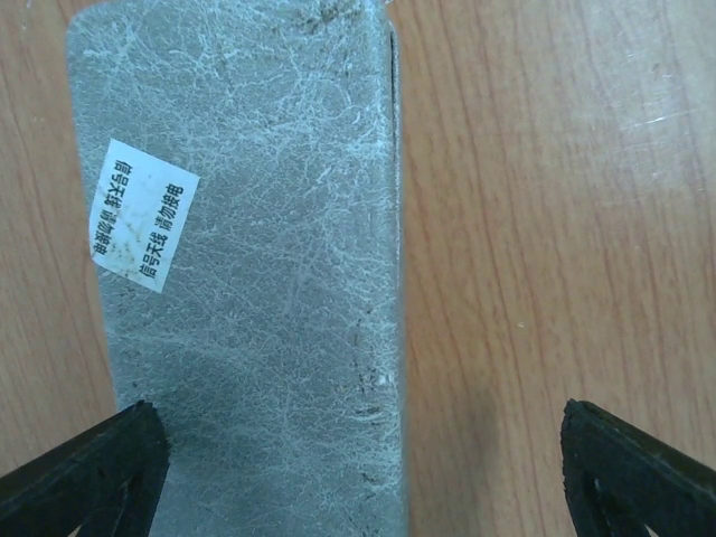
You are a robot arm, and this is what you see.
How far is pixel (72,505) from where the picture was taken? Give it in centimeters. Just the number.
6.7
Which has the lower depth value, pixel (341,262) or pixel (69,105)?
pixel (341,262)
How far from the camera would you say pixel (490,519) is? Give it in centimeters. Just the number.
12.8
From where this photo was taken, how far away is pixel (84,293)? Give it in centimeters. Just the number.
13.3
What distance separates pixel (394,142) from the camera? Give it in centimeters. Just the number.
8.0
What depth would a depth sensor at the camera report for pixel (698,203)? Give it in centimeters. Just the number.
10.7
